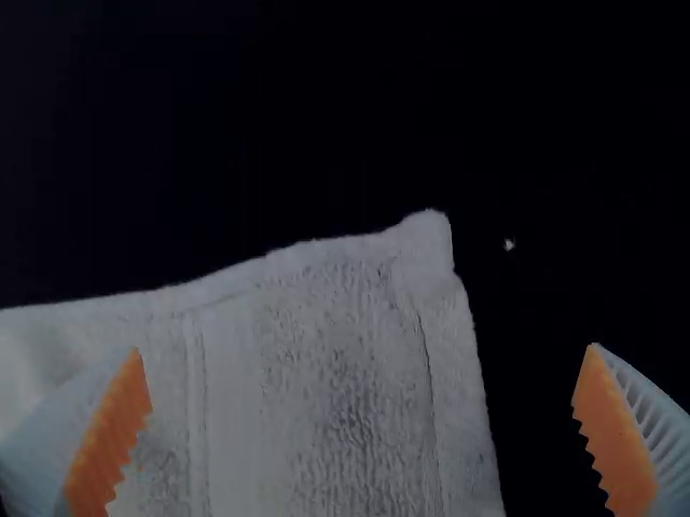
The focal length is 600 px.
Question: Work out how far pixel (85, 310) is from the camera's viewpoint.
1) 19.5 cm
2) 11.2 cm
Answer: 1

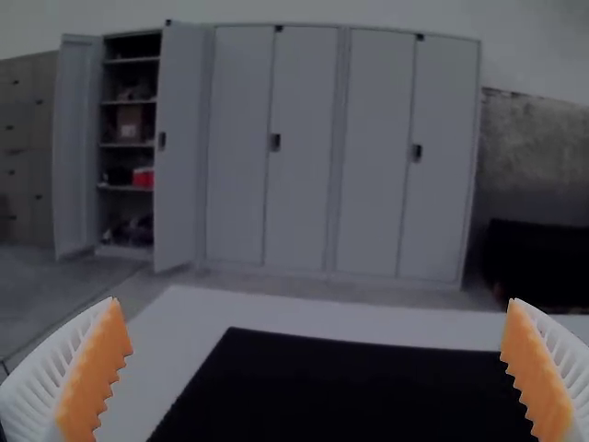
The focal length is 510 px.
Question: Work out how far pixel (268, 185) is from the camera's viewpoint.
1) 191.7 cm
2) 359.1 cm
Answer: 2

